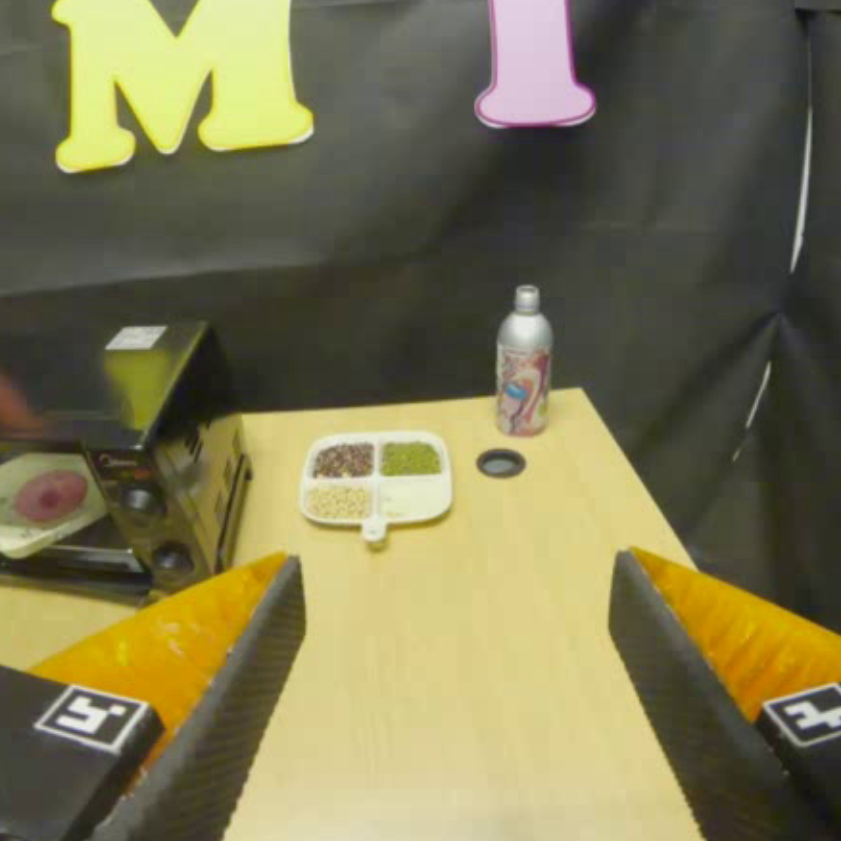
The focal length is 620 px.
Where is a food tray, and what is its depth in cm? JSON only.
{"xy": [2, 527], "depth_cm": 44.6}
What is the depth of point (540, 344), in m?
0.680
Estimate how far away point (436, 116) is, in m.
0.765
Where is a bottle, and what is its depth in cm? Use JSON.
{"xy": [523, 348], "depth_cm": 67.8}
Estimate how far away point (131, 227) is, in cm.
75.2
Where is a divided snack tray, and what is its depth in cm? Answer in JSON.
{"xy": [404, 498], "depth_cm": 59.7}
